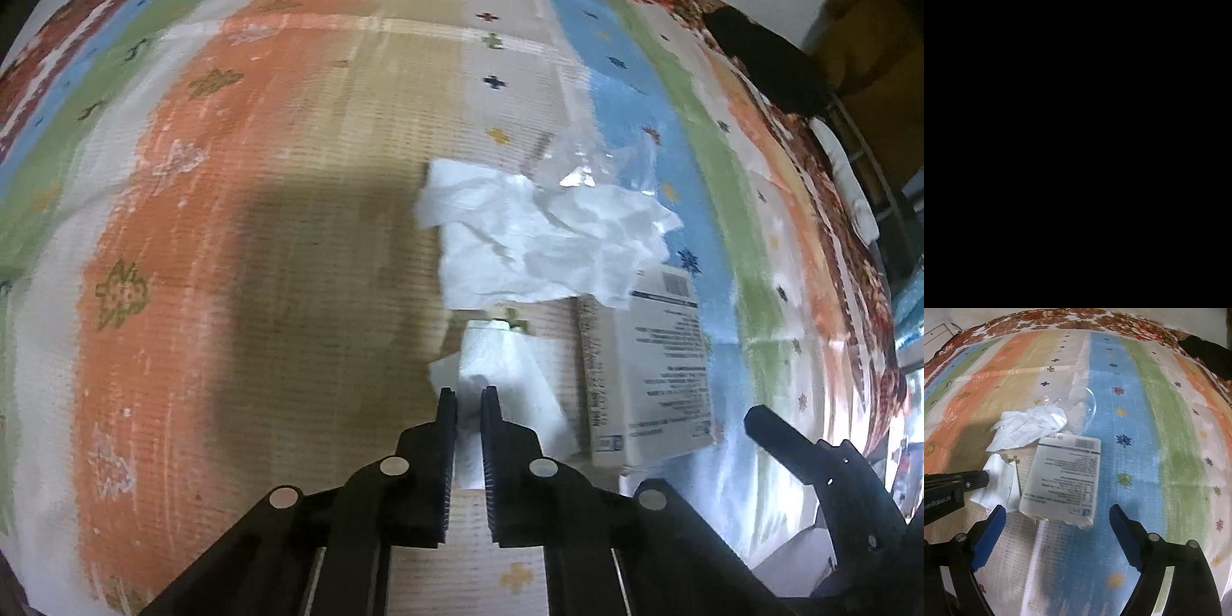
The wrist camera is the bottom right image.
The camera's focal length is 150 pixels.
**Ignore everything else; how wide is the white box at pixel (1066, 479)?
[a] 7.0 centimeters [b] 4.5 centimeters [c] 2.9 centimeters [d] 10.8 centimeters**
a

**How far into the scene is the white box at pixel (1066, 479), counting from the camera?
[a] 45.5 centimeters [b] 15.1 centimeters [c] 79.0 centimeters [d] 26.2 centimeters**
b

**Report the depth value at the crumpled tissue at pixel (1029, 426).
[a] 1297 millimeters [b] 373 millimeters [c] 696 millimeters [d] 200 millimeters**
d

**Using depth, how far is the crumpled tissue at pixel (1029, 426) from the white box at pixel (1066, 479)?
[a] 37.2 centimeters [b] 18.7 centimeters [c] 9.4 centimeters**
c

